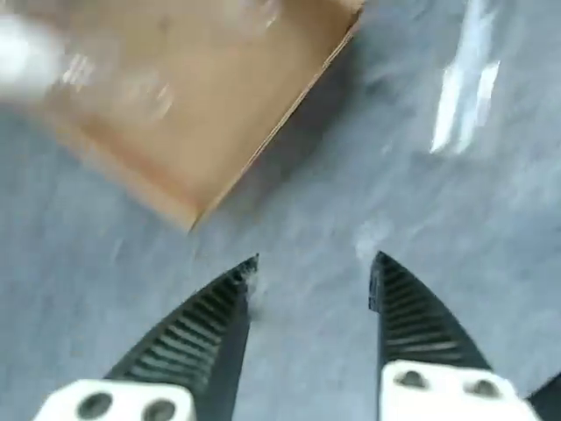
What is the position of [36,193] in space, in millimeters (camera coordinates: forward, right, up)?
(264, -162, 11)

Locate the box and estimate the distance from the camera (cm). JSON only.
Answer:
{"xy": [202, 105], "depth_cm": 24.2}

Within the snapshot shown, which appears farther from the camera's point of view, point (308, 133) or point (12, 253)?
point (12, 253)

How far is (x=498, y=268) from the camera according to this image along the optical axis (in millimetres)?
250

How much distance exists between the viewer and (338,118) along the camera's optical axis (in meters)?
0.239

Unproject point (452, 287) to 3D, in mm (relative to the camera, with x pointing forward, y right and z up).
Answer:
(254, 110, -49)

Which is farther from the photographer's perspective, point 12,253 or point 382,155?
point 12,253

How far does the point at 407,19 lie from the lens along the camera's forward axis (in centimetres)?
22.5

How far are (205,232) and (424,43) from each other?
6.87 inches

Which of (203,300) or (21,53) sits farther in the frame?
(21,53)

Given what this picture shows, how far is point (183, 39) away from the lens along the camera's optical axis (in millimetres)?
235

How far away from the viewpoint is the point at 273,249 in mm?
259

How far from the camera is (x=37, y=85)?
9.77 inches

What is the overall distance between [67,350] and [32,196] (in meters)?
0.113

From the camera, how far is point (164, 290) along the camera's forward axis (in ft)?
0.891

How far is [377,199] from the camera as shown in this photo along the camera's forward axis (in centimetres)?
24.7

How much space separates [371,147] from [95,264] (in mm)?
198

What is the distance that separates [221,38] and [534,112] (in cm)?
18.7
